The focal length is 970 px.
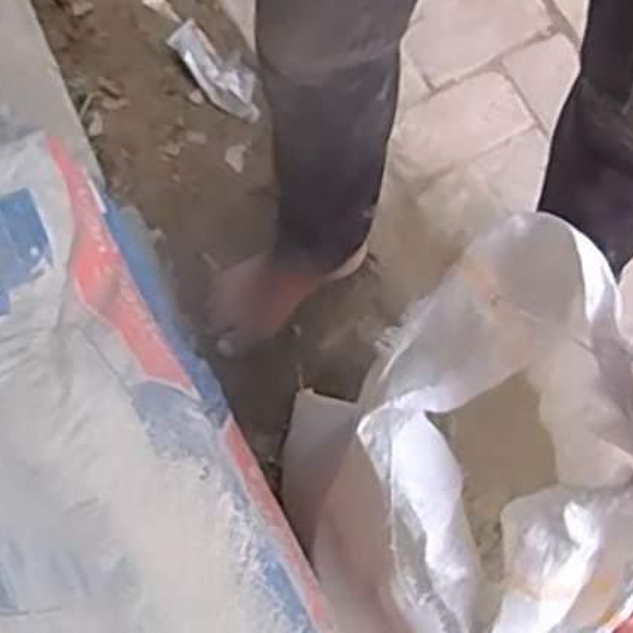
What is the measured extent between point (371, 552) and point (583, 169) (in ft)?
1.29

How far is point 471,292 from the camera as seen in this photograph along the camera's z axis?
0.73 m

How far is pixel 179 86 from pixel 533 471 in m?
0.67

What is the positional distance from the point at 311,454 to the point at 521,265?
1.197ft

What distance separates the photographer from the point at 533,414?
0.97 metres

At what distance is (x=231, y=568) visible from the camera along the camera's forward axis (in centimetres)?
74.0

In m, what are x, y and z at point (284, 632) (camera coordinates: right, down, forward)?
(-0.024, 0.238, 0.736)

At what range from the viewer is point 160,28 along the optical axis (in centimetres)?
128.3

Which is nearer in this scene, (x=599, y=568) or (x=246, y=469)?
(x=599, y=568)

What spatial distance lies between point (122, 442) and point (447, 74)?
2.425 ft

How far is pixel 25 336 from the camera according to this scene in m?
0.76

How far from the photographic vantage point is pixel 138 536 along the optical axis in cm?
71.6

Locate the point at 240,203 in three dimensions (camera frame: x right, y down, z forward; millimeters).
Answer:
(-94, -140, 1196)

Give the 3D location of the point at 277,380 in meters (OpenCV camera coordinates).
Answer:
(-0.046, 0.075, 1.131)

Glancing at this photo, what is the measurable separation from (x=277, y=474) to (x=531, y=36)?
0.66 metres

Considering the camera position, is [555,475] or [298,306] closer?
[555,475]

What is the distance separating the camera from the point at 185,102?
1.24 metres

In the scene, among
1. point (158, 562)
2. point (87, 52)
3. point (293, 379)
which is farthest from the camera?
point (87, 52)

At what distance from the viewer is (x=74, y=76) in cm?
124.3

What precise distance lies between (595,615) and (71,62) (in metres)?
0.94

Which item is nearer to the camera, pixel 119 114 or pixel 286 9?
pixel 286 9

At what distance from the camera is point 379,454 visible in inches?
27.91

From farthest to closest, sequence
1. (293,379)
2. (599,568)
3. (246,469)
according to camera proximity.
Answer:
(293,379) > (246,469) > (599,568)
